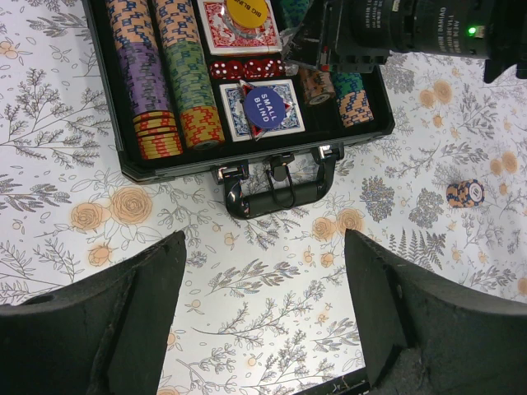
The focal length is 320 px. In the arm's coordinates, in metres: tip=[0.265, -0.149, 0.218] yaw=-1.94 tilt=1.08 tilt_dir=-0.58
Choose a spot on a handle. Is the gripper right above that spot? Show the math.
Handle: pixel (244, 207)
Going straight down, the gripper lands at: (193, 250)
Gap right in the image ≈ 0.048 m
Gap up in the image ≈ 0.045 m
Image right, in the arm's axes = (cos(yaw), sin(yaw)) = (cos(-1.94), sin(-1.94)) = (-0.361, -0.933)
Image up, in the arm's axes = (-sin(yaw), cos(yaw)) = (0.933, -0.361)
Move = gap right × image right + gap up × image up = 0.048 × (-0.361, -0.933) + 0.045 × (0.933, -0.361) = (0.025, -0.061) m
Target = tip + move = (0.265, -0.149) + (0.025, -0.061) = (0.290, -0.210) m
Length of the move = √(0.025² + (-0.061)²) = 0.066 m
Lined up (within 0.02 m)? 0.066 ≥ 0.02, so no
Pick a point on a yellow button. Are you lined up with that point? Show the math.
Yellow button: pixel (244, 16)
Going straight down, the gripper lands at: (193, 250)
Gap right in the image ≈ 0.038 m
Gap up in the image ≈ 0.256 m
Image right, in the arm's axes = (cos(yaw), sin(yaw)) = (cos(-1.94), sin(-1.94)) = (-0.361, -0.933)
Image up, in the arm's axes = (-sin(yaw), cos(yaw)) = (0.933, -0.361)
Move = gap right × image right + gap up × image up = 0.038 × (-0.361, -0.933) + 0.256 × (0.933, -0.361) = (0.225, -0.128) m
Target = tip + move = (0.265, -0.149) + (0.225, -0.128) = (0.490, -0.277) m
Length of the move = √(0.225² + (-0.128)²) = 0.259 m
Lined up (within 0.02 m)? 0.259 ≥ 0.02, so no
